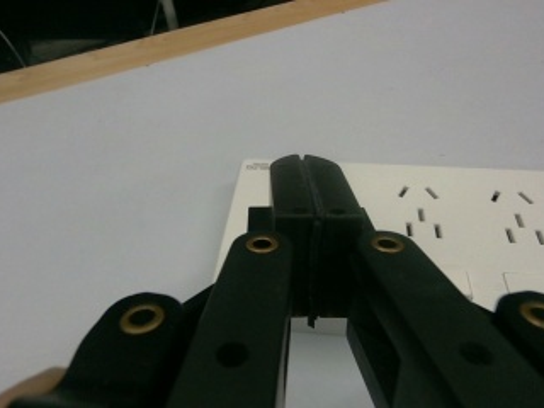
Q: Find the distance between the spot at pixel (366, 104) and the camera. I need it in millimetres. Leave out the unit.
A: 280
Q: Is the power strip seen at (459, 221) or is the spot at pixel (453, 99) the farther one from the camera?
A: spot at pixel (453, 99)
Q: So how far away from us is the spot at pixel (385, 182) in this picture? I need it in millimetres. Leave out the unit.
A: 197
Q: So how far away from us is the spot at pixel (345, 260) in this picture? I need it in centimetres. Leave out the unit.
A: 8.6
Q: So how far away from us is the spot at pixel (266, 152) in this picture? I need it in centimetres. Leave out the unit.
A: 25.2
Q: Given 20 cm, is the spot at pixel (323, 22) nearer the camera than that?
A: nope
